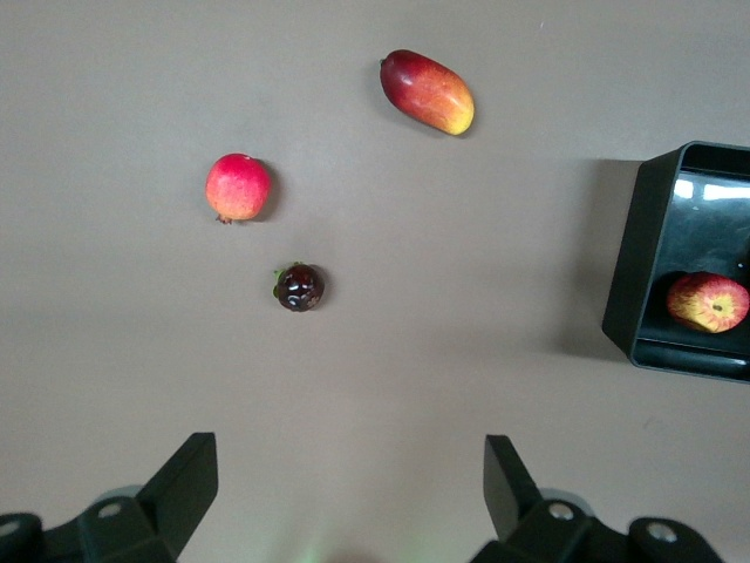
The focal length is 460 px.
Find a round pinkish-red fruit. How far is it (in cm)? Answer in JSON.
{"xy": [238, 182], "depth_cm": 52.4}
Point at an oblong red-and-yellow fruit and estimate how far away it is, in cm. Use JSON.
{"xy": [417, 85], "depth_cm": 50.1}
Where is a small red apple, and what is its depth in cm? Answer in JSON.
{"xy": [707, 302], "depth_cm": 51.1}
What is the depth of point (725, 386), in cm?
59.5
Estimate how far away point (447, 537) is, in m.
0.66
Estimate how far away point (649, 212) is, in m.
0.50
